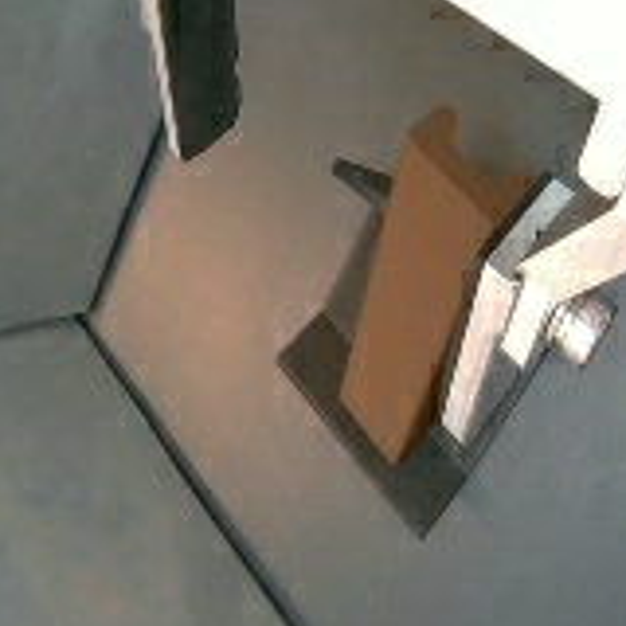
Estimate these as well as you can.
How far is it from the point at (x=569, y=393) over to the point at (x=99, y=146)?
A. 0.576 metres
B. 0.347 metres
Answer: B
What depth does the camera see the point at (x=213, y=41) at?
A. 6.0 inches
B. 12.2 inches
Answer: A
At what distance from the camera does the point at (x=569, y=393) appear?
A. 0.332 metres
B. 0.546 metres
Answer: A
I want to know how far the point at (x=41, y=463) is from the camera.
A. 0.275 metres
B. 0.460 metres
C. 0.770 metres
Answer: B
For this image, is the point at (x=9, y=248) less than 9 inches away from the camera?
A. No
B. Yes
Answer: A
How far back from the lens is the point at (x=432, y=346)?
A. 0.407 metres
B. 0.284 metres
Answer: B
